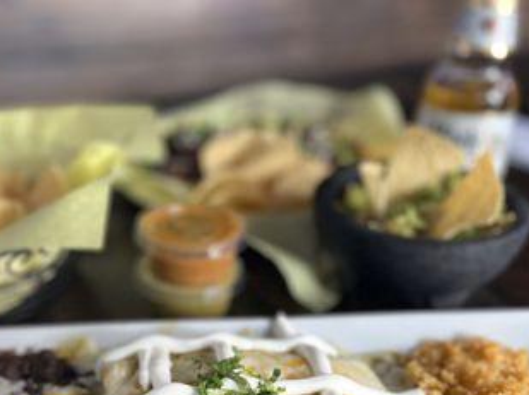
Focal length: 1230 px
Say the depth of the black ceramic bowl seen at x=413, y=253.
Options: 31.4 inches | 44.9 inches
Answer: 31.4 inches
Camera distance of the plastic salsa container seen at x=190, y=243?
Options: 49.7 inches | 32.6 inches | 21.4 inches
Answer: 32.6 inches
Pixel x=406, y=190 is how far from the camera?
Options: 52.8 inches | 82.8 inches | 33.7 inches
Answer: 33.7 inches
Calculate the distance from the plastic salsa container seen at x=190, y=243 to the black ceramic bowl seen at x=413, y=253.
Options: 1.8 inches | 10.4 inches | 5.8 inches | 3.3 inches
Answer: 5.8 inches
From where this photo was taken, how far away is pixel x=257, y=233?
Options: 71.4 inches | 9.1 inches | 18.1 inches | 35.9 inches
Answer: 35.9 inches
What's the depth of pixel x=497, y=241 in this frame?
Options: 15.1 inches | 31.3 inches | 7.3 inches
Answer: 31.3 inches
